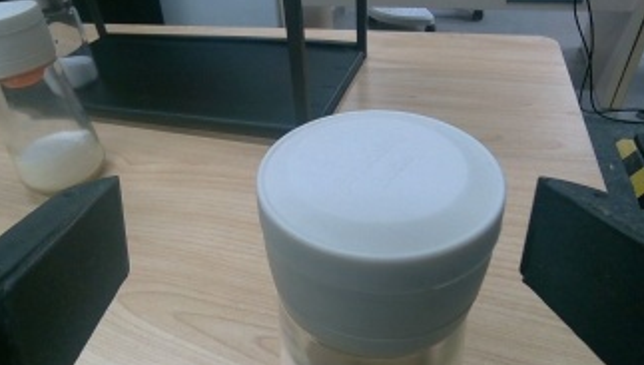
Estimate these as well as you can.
* **estimated depth of point x=411, y=16:** 2200mm
* **front-most of point x=50, y=296, point x=276, y=222:** point x=50, y=296
* **point x=142, y=216 z-depth:** 314mm
* **farthest of point x=202, y=46 and point x=190, y=2:** point x=190, y=2
* **point x=132, y=132 distance from viewpoint:** 418mm
